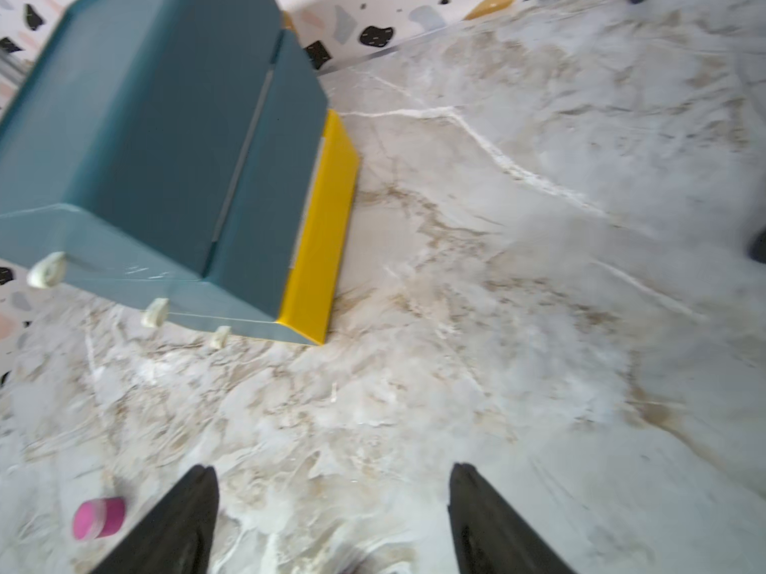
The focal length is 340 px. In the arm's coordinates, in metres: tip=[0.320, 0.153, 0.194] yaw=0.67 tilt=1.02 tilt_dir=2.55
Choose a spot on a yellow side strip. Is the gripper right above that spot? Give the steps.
Yellow side strip: pixel (308, 295)
Where the gripper would land: (449, 479)
Error right in the image: about -0.086 m
Error up in the image: about 0.127 m
Image right, in the arm's axes = (cos(yaw), sin(yaw)) = (cos(0.67), sin(0.67)) = (0.784, 0.621)
Image up, in the arm's axes = (-sin(yaw), cos(yaw)) = (-0.621, 0.784)
Move = error right * image right + error up * image up = -0.086 * (0.784, 0.621) + 0.127 * (-0.621, 0.784) = (-0.146, 0.046) m
New position = tip + move = (0.320, 0.153) + (-0.146, 0.046) = (0.174, 0.199) m
Length of the move = sqrt((-0.146)^2 + 0.046^2) = 0.153 m
Lined up (within 0.02 m)? 0.153 >= 0.02, so no
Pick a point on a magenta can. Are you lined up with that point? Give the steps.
Magenta can: pixel (100, 515)
Where the gripper would land: (449, 479)
Error right in the image: about -0.334 m
Error up in the image: about -0.032 m
Image right, in the arm's axes = (cos(yaw), sin(yaw)) = (cos(0.67), sin(0.67)) = (0.784, 0.621)
Image up, in the arm's axes = (-sin(yaw), cos(yaw)) = (-0.621, 0.784)
Move = error right * image right + error up * image up = -0.334 * (0.784, 0.621) + (-0.032) * (-0.621, 0.784) = (-0.242, -0.233) m
New position = tip + move = (0.320, 0.153) + (-0.242, -0.233) = (0.078, -0.080) m
Length of the move = sqrt((-0.242)^2 + (-0.233)^2) = 0.336 m
Lined up (within 0.02 m)? 0.336 >= 0.02, so no
